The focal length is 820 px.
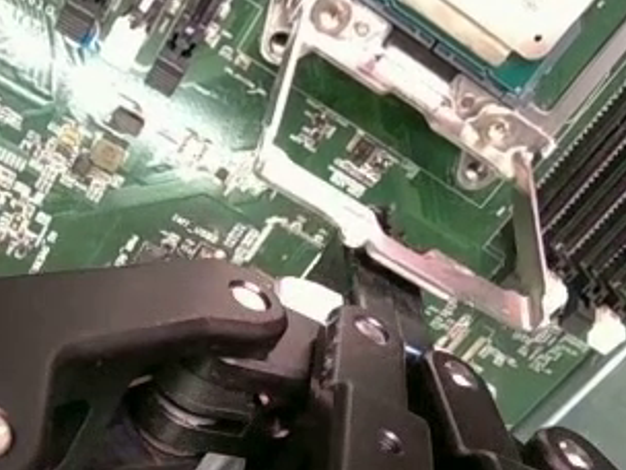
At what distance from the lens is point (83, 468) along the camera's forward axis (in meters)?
0.10

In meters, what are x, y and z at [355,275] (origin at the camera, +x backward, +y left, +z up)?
(-0.148, -0.008, -0.008)

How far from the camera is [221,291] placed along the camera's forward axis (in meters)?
0.11

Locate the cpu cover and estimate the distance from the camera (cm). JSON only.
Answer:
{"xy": [291, 102], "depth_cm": 19.5}

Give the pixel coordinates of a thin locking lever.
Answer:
(530, 233)

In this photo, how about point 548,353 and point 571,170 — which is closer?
point 571,170

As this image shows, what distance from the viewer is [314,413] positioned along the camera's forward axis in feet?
0.34

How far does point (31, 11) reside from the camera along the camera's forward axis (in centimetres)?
18.5

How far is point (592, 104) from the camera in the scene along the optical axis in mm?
196

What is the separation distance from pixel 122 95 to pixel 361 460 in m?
0.13

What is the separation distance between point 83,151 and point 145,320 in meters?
0.11

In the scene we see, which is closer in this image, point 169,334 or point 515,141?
point 169,334

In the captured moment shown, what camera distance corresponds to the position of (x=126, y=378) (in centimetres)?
9.7

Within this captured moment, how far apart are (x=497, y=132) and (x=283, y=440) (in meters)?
0.11

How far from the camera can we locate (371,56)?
0.18 metres

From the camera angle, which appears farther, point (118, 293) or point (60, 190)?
point (60, 190)

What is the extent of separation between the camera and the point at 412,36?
0.606ft

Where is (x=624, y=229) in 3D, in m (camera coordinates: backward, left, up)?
(-0.207, -0.079, 0.001)

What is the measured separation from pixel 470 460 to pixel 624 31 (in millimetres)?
123
